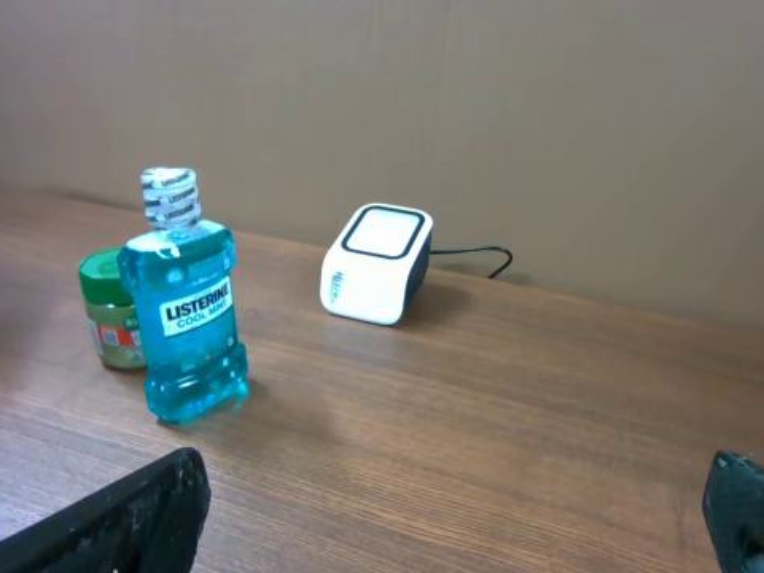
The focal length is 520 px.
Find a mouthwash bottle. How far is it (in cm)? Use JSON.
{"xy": [177, 261], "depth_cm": 32.4}
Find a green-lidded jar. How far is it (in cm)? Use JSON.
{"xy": [109, 303], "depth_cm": 38.5}
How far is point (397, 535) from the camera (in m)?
0.30
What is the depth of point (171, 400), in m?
0.35
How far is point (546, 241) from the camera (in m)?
0.64
